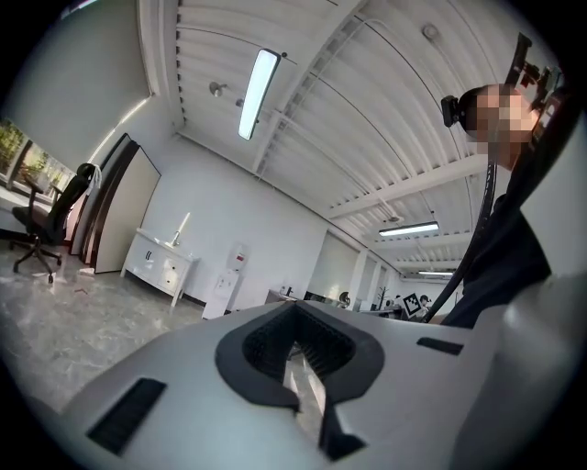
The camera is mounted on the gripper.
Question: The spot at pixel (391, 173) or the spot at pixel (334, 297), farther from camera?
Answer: The spot at pixel (334, 297).

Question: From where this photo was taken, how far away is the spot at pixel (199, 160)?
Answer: 2.33 meters.

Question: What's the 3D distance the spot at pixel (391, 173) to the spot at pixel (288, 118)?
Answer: 1.64 meters.

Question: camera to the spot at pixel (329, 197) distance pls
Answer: 2.98 meters.

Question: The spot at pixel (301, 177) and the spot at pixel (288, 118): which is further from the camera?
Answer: The spot at pixel (301, 177).

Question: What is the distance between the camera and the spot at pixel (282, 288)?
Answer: 2.65 meters.

